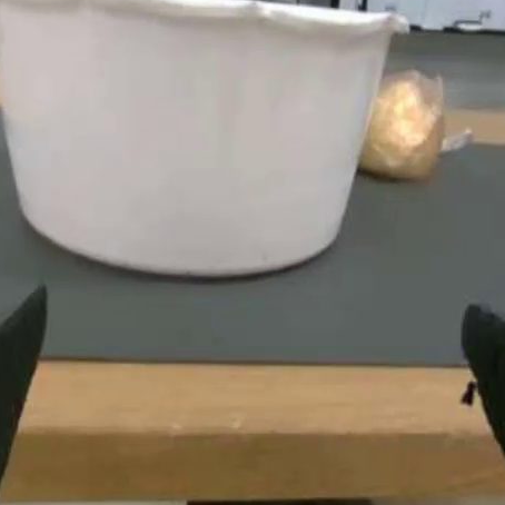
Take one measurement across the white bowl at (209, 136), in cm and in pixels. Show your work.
True size ≈ 18.4 cm
Endpoints: (4, 115), (358, 152)
Size in pixels = √((358 − 4)² + (152 − 115)²) = 356 px
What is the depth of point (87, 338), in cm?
23.2
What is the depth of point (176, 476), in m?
0.200
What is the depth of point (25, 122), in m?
0.261
